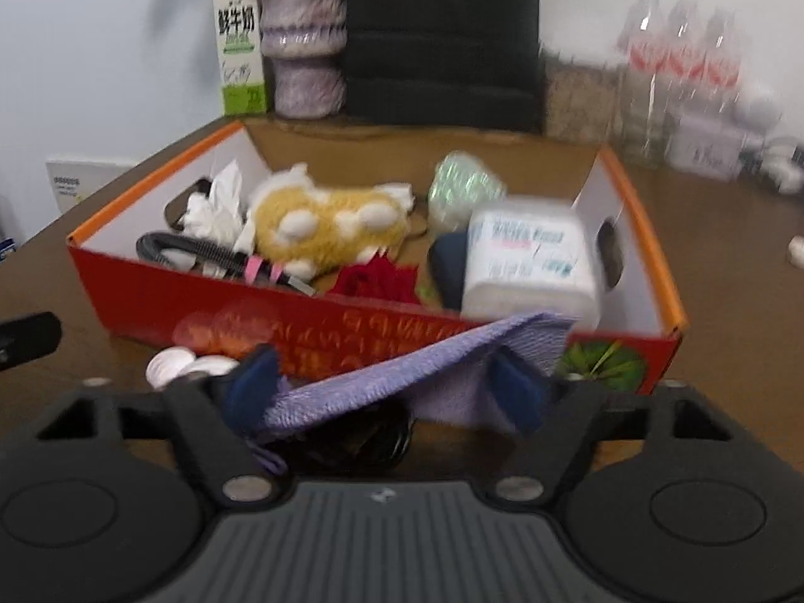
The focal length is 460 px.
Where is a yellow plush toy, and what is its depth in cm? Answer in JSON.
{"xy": [328, 223], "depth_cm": 29.4}
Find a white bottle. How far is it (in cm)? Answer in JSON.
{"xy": [528, 261], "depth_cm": 20.8}
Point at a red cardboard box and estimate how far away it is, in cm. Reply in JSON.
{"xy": [384, 335], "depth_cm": 19.5}
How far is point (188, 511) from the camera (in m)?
0.05
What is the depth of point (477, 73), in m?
0.56
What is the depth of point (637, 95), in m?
0.51
